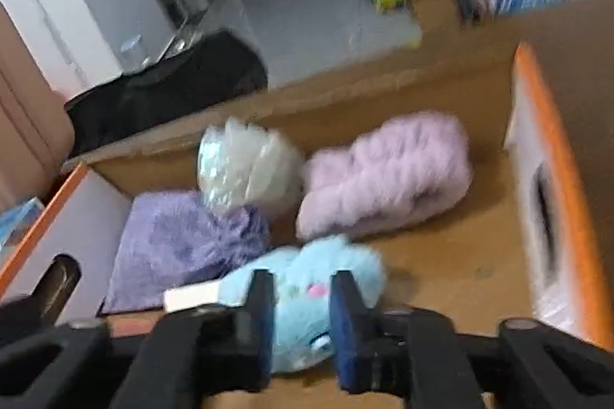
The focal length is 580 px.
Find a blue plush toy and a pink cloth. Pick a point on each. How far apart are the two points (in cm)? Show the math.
Blue plush toy: pixel (304, 272), depth ~ 27.8 cm
Pink cloth: pixel (407, 171), depth ~ 30.2 cm
Difference across the image ~ 7.3 cm
Depth difference = 30.2 - 27.8 = 2.4 cm
Straight-line distance = sqrt(difference across the image**2 + depth difference**2) = sqrt(7.3**2 + 2.4**2) = 7.7 cm
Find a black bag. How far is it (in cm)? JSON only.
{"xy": [219, 70], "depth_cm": 115.6}
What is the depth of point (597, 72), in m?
0.375
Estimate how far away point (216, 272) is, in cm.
33.0
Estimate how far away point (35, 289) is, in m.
0.335
